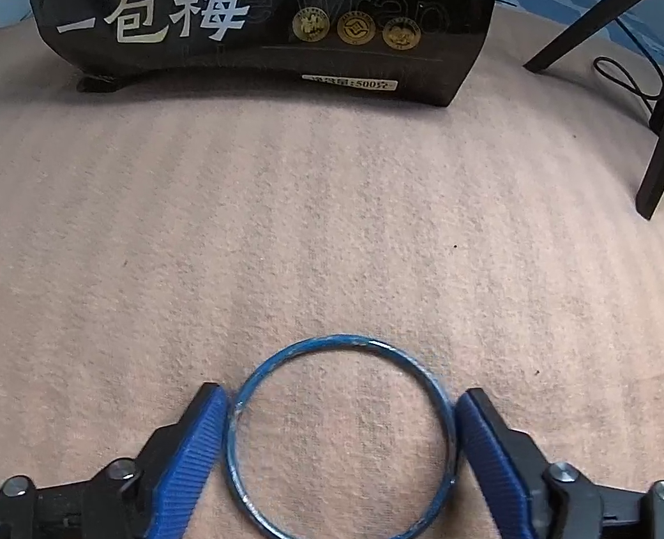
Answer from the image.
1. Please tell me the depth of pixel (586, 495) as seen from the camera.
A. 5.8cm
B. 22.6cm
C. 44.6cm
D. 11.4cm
A. 5.8cm
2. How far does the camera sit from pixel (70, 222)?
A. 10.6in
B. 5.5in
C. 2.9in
B. 5.5in
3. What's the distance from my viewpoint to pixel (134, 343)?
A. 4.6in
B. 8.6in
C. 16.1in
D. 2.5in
A. 4.6in
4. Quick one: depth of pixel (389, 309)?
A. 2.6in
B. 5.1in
B. 5.1in
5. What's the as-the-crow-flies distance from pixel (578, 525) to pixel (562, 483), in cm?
1.3cm
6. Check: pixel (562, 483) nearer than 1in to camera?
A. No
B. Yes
A. No
